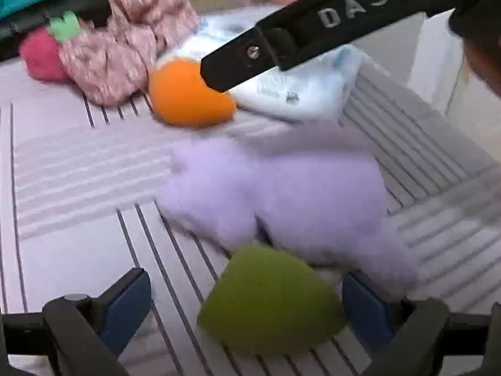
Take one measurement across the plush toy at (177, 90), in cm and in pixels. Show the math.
Physical size ≈ 4.7 cm
Edge pixels: (158, 69), (210, 125)
Apparent size = √((210 − 158)² + (125 − 69)²) = 76 px
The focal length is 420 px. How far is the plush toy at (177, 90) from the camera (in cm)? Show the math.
Depth = focal length × physical size / apparent size = 420 × 4.7 / 76 = 26.0 cm
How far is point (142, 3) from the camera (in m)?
0.281
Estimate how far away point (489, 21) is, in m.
0.130
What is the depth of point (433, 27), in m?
0.709
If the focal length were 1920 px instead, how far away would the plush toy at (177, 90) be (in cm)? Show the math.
Depth = focal length × physical size / apparent size = 1920 × 4.7 / 76 = 118.7 cm
